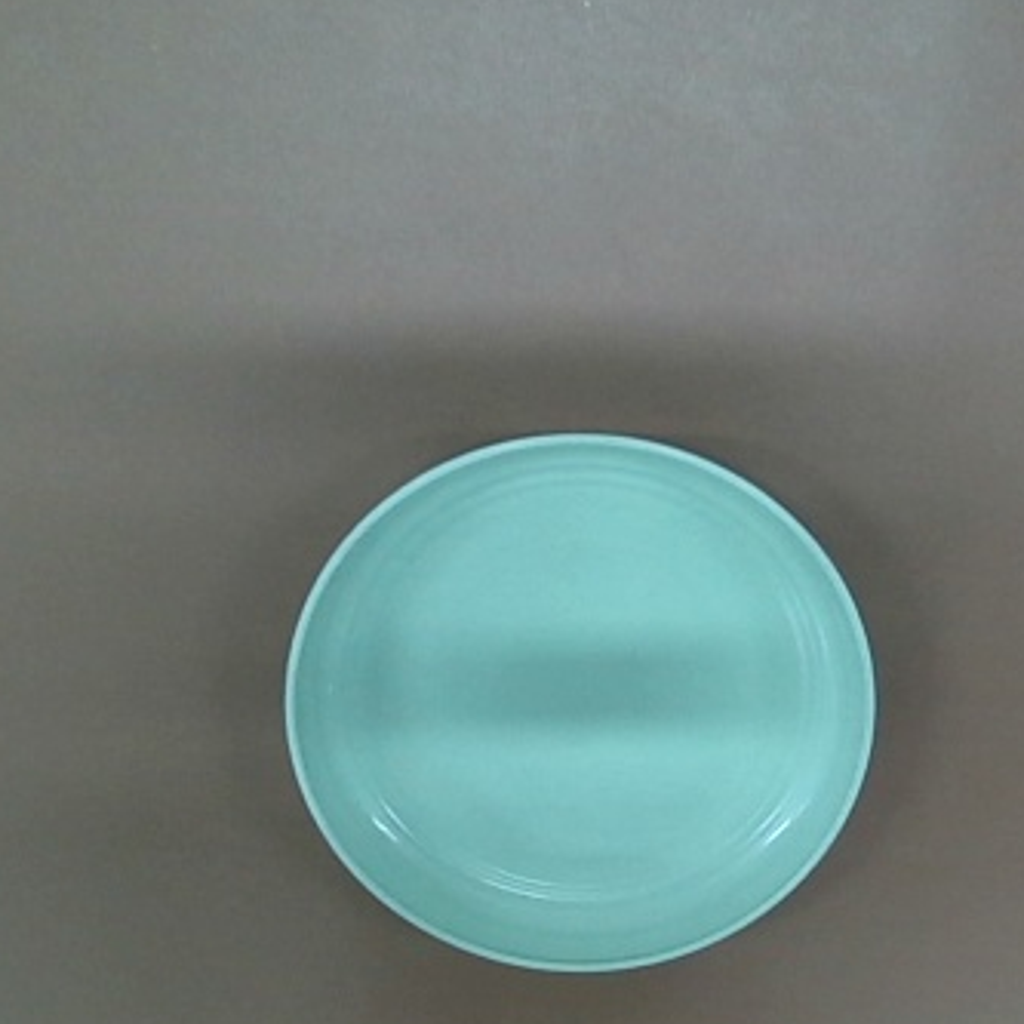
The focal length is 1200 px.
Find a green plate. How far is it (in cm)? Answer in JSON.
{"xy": [582, 674], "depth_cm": 41.9}
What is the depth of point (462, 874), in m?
0.436
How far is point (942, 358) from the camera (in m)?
0.392
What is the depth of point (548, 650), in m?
0.415
